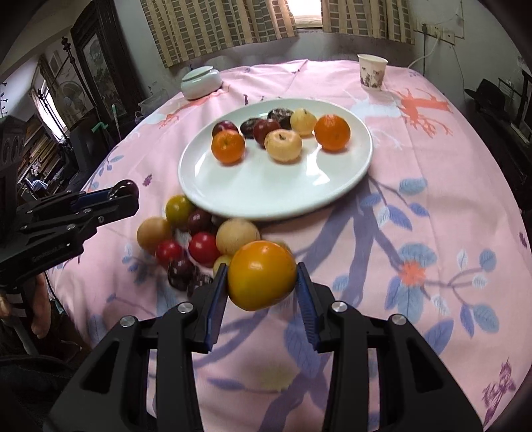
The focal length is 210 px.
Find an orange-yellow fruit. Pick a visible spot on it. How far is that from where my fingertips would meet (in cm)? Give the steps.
Where the fingertips would meet: at (265, 273), depth ≈ 12.9 cm
Orange-yellow fruit: at (262, 274), depth ≈ 9.6 cm
Forward = object depth - fingertip depth = 9.6 - 12.9 = -3.3 cm
Right of the fingertips ≈ -0.2 cm
Down from the fingertips ≈ -0.9 cm
Distance = √(forward² + right² + down²) = √((-3.3)² + (-0.2)² + (-0.9)²) = 3.4 cm
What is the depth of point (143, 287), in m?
0.191
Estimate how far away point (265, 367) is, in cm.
12.6
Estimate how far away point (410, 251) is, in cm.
15.0
